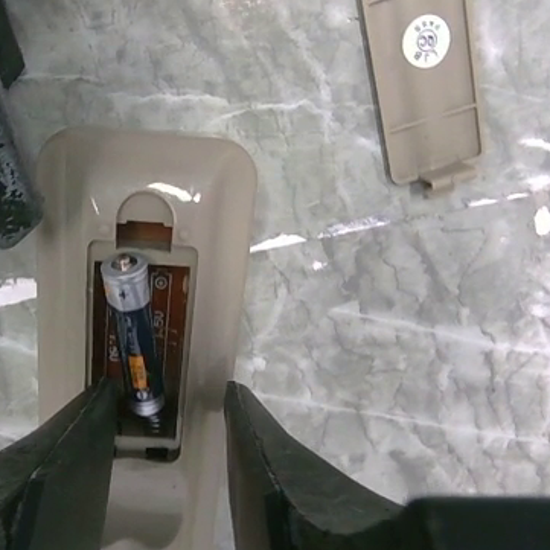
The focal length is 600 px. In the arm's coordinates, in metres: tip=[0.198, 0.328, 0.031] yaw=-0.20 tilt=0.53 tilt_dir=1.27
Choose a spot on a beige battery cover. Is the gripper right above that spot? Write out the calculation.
Beige battery cover: pixel (415, 9)
Going straight down, the gripper lands at: (166, 397)
Offset right in the image: about 0.059 m
Offset up in the image: about 0.088 m
Image right, in the arm's axes = (cos(yaw), sin(yaw)) = (cos(-0.20), sin(-0.20)) = (0.980, -0.199)
Image up, in the arm's axes = (-sin(yaw), cos(yaw)) = (0.199, 0.980)
Move = offset right * image right + offset up * image up = 0.059 * (0.980, -0.199) + 0.088 * (0.199, 0.980) = (0.075, 0.074) m
New position = tip + move = (0.198, 0.328) + (0.075, 0.074) = (0.273, 0.402) m
Length of the move = sqrt(0.075^2 + 0.074^2) = 0.105 m
Lined up (within 0.02 m)? 0.105 >= 0.02, so no
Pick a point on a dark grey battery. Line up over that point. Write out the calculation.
Dark grey battery: pixel (127, 268)
Going straight down, the gripper lands at: (166, 397)
Offset right in the image: about -0.008 m
Offset up in the image: about 0.034 m
Image right, in the arm's axes = (cos(yaw), sin(yaw)) = (cos(-0.20), sin(-0.20)) = (0.980, -0.199)
Image up, in the arm's axes = (-sin(yaw), cos(yaw)) = (0.199, 0.980)
Move = offset right * image right + offset up * image up = -0.008 * (0.980, -0.199) + 0.034 * (0.199, 0.980) = (-0.001, 0.035) m
New position = tip + move = (0.198, 0.328) + (-0.001, 0.035) = (0.197, 0.363) m
Length of the move = sqrt((-0.001)^2 + 0.035^2) = 0.035 m
Already lined up (within 0.02 m)? 0.035 >= 0.02, so no
